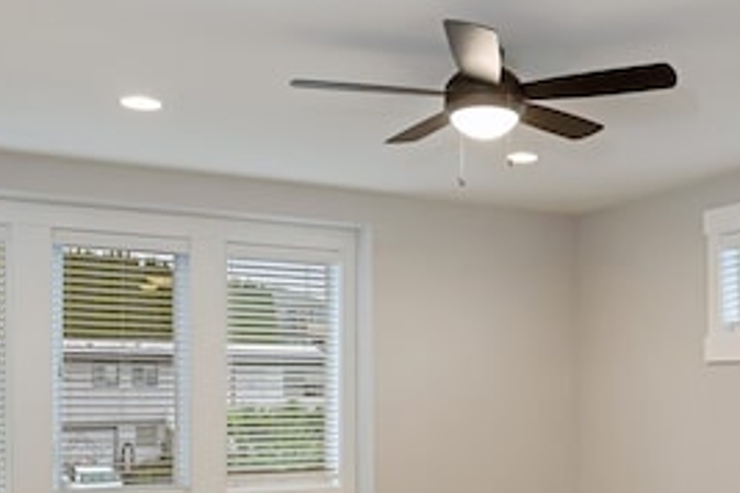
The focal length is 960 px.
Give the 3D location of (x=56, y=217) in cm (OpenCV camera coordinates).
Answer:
(-161, -13, 534)

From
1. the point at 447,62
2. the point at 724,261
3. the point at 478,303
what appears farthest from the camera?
the point at 478,303

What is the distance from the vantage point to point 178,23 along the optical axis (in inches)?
130

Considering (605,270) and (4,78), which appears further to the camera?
(605,270)

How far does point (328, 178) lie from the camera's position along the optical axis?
18.0ft

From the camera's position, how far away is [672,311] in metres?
5.48

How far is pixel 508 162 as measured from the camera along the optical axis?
495 centimetres

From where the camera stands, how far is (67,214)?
17.6 feet

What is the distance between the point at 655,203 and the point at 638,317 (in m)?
0.70

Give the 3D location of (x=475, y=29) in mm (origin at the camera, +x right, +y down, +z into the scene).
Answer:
(295, -580, 2677)

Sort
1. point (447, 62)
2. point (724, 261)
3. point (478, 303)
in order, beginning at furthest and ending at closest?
1. point (478, 303)
2. point (724, 261)
3. point (447, 62)

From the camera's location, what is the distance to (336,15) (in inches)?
125

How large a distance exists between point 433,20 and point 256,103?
1164 millimetres

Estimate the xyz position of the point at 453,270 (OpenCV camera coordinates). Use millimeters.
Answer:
(534, 156, 6051)

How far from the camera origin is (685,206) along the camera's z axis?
5424 millimetres

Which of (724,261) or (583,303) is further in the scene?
(583,303)

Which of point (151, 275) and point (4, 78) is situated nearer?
point (4, 78)

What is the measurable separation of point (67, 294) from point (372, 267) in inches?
66.4

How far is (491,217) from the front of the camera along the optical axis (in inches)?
243

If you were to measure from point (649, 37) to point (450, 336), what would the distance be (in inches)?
120

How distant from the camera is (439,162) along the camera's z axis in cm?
500

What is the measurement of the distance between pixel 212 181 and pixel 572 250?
242cm

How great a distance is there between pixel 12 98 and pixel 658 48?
2.57m
